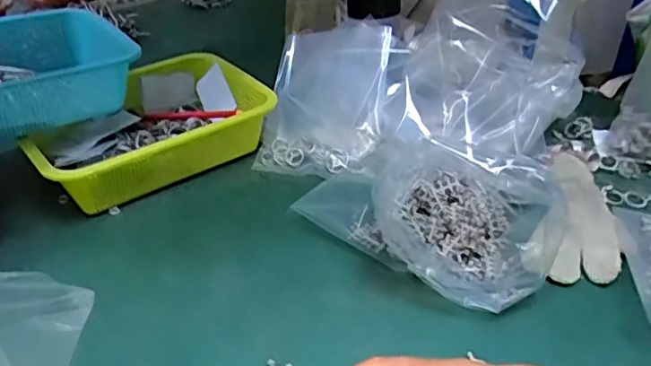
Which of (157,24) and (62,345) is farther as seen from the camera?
(157,24)

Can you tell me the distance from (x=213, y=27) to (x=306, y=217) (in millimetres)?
519

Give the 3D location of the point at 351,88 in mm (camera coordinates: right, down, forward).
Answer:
(33, -123, 751)

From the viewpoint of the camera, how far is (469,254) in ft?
1.713

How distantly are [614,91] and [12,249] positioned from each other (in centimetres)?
159.7

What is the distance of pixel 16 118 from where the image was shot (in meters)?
0.584

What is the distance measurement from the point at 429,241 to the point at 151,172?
314 millimetres

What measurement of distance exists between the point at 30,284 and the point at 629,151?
0.652 metres

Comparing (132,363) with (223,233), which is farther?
(223,233)

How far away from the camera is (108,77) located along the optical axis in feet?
1.990

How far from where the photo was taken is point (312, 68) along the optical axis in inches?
30.64

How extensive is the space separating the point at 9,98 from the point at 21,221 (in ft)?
0.419

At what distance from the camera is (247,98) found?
0.716 metres

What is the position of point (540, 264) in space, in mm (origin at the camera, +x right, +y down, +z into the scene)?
(198, 75, 533)

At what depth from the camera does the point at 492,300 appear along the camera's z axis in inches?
19.00

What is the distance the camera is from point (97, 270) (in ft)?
1.789

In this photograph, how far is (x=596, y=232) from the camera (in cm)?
54.9

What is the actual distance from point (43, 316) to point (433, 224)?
0.326 m

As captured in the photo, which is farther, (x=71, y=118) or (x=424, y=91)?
(x=424, y=91)

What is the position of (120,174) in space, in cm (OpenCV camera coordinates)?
(-21.7, -0.9, 61.0)

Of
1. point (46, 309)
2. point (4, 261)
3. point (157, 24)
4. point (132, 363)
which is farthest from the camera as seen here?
point (157, 24)

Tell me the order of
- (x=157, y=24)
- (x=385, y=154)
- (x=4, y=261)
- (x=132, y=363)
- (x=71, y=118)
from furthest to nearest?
(x=157, y=24)
(x=385, y=154)
(x=71, y=118)
(x=4, y=261)
(x=132, y=363)

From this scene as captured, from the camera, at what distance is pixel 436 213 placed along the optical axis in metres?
0.529
